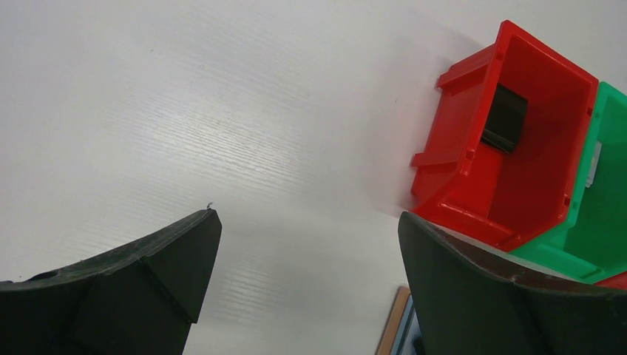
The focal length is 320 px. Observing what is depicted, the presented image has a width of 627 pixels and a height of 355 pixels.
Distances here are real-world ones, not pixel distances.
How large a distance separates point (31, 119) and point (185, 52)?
0.403ft

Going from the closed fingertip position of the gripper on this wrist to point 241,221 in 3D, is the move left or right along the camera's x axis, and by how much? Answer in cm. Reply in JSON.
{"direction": "left", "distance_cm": 6.1}

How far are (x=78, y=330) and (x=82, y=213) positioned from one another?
0.733 feet

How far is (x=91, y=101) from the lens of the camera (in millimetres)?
246

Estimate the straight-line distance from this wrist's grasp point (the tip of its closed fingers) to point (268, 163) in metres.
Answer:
0.145

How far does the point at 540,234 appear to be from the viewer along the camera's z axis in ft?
0.969

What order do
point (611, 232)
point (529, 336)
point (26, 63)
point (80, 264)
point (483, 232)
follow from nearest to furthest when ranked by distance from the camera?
1. point (529, 336)
2. point (80, 264)
3. point (26, 63)
4. point (483, 232)
5. point (611, 232)

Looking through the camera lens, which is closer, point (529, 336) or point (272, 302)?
point (529, 336)

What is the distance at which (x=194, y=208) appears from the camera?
0.874 feet

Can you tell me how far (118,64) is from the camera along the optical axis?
0.827 feet

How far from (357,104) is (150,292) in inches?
10.21

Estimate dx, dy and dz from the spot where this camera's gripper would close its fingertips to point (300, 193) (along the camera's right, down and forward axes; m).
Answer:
(-0.011, -0.005, 0.143)

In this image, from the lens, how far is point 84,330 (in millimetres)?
65

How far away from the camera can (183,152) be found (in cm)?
26.5

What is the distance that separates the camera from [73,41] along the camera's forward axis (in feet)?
0.799

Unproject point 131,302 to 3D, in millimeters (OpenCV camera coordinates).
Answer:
(-47, 31, 81)

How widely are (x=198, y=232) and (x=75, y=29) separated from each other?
23.0 centimetres

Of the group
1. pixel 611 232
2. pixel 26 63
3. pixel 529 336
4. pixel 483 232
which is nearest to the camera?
pixel 529 336

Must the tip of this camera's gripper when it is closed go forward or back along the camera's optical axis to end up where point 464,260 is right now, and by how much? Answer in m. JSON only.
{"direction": "back", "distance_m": 0.063}

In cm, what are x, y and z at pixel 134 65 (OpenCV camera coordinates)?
(-14.7, -9.3, 25.5)

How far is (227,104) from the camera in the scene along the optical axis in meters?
0.276

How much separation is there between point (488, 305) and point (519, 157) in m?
0.327

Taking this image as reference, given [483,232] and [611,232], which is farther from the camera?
[611,232]

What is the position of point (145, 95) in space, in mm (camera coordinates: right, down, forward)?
(-140, -69, 257)

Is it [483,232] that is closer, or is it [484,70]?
[484,70]

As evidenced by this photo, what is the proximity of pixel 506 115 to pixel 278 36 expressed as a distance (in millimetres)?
250

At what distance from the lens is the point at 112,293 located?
0.241 ft
